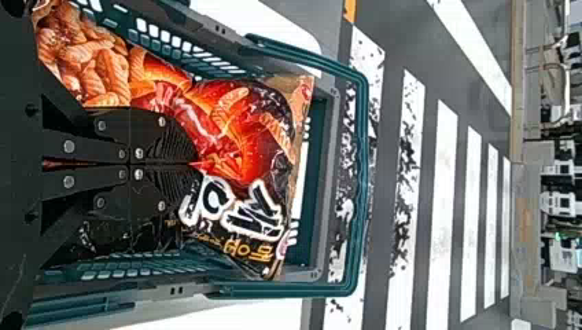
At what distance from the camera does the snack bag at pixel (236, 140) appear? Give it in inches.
The camera sees the snack bag at pixel (236, 140) at a depth of 10.6 in.

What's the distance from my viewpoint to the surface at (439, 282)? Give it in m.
The z-distance from the camera to the surface at (439, 282) is 2.889 m.

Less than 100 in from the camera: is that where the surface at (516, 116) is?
no

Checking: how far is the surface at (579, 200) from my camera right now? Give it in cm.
Looking through the camera, the surface at (579, 200) is about 683.3 cm away.

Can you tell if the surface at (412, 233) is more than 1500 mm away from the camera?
yes

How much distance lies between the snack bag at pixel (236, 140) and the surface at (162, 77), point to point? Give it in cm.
The direct distance between the snack bag at pixel (236, 140) and the surface at (162, 77) works out to 8.7 cm.

